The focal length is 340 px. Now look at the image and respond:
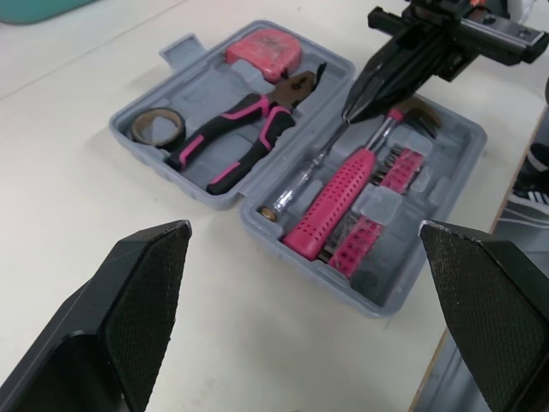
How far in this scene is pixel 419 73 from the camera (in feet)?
0.659

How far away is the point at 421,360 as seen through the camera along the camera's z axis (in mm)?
202

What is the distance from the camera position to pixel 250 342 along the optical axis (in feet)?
0.655

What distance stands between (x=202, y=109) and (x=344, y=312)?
0.645 feet

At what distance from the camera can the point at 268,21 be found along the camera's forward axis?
0.339m

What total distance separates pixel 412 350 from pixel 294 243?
0.096 metres

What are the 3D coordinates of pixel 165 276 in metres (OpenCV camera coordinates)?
(-0.026, 0.017, 0.081)

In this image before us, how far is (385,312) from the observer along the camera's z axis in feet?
0.650

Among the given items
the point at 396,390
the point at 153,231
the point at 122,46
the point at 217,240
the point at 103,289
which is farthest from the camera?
the point at 122,46

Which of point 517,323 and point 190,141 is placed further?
point 190,141

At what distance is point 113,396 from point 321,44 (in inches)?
14.81

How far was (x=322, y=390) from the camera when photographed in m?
0.189

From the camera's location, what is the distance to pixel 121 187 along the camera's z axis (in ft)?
0.816

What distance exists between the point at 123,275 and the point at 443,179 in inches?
9.95

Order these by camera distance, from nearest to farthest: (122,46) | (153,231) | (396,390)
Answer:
(153,231)
(396,390)
(122,46)

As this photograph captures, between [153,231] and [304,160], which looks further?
[304,160]

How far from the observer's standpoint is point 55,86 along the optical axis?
301 millimetres

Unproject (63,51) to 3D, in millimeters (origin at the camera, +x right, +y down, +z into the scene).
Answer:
(-208, -151, 328)

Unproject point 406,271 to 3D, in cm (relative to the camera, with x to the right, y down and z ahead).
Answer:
(8.2, 4.2, 21.4)

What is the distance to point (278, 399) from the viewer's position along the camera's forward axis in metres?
0.186

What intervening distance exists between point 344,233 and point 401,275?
0.044 m

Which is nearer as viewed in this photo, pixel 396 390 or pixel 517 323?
pixel 517 323

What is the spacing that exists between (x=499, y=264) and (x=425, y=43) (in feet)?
0.579
